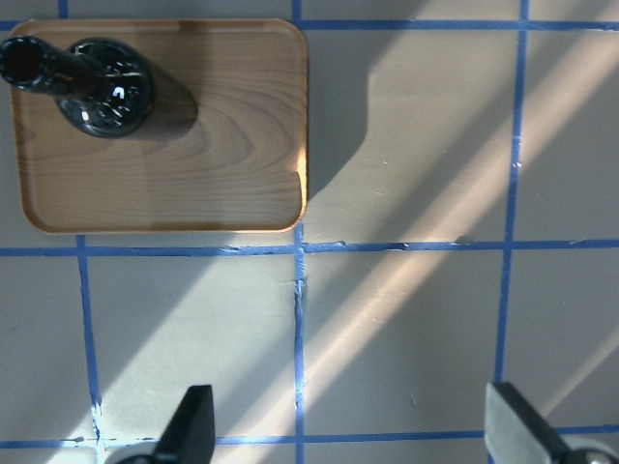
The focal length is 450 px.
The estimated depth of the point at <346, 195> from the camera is 49.9cm.
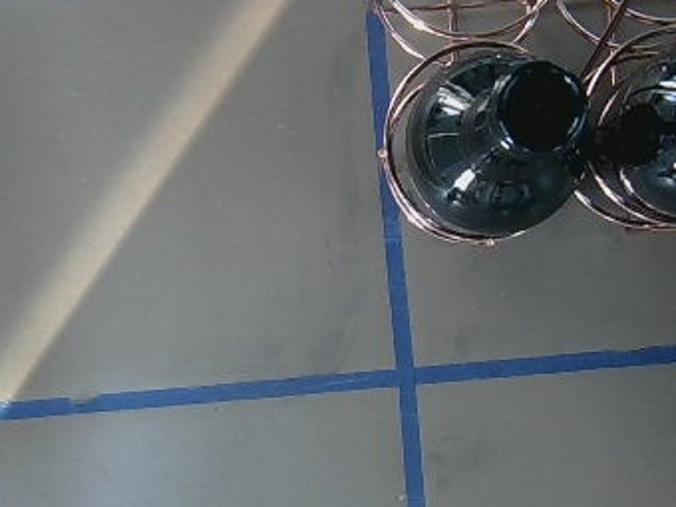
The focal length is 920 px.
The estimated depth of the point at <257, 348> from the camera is 51.5cm.
